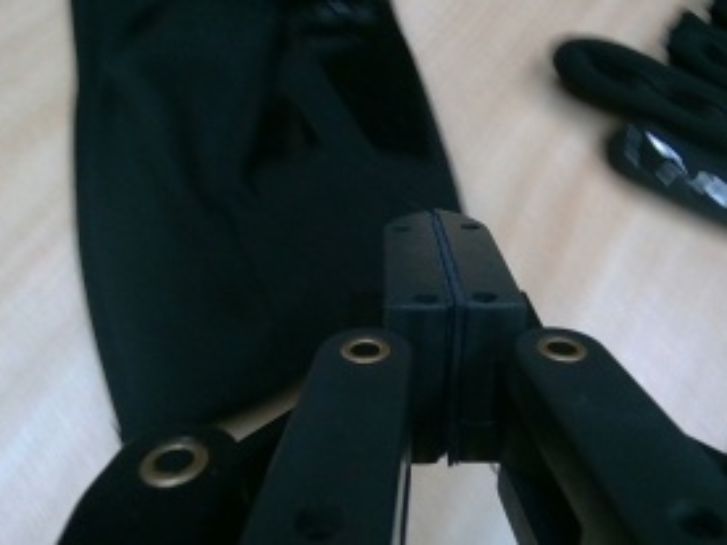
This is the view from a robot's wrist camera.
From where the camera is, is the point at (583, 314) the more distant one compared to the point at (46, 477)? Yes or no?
yes
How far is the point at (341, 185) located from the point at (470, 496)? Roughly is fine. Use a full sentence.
The point at (470, 496) lies at a distance from the point at (341, 185) of about 8 cm.
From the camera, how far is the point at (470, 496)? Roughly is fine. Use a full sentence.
The point at (470, 496) has a depth from the camera of 13 cm.
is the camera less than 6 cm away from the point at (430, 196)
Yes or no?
no
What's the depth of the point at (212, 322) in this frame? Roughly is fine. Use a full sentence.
Along the camera's viewing axis, the point at (212, 322) is 13 cm out.
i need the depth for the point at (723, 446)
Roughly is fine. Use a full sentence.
From where the picture was taken, the point at (723, 446) is about 14 cm away.
